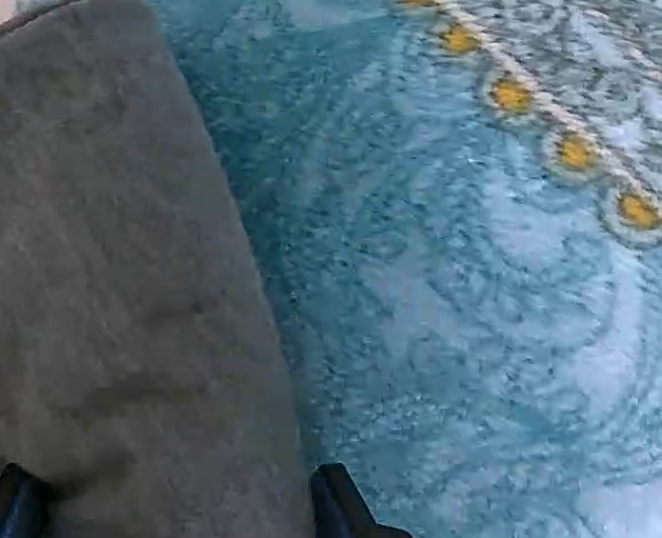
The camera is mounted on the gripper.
- the blue blanket located at 506,262 z distance from camera: 10.3 cm
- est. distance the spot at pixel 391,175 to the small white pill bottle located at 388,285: not found
